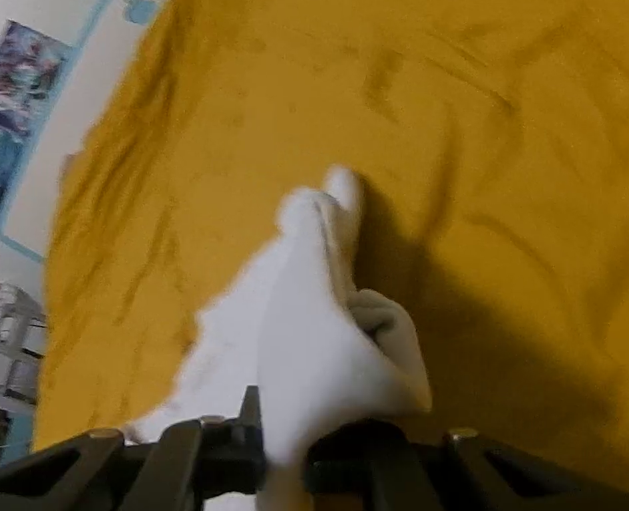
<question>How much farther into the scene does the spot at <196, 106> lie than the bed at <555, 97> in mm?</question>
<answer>approx. 911 mm</answer>
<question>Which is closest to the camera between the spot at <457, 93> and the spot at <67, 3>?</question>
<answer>the spot at <457, 93></answer>
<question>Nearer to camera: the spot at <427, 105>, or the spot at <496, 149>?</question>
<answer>the spot at <496, 149></answer>
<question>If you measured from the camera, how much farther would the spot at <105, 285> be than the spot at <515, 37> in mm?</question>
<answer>approx. 915 mm</answer>
